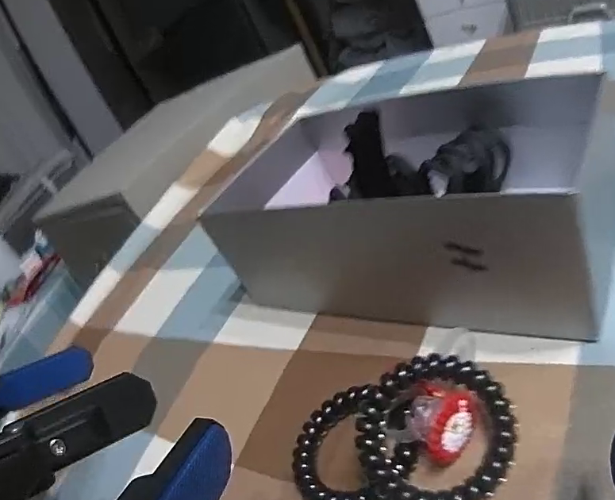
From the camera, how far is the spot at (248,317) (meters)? 0.268
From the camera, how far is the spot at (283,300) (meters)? 0.248
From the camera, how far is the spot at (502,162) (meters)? 0.207
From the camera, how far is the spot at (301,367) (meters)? 0.215
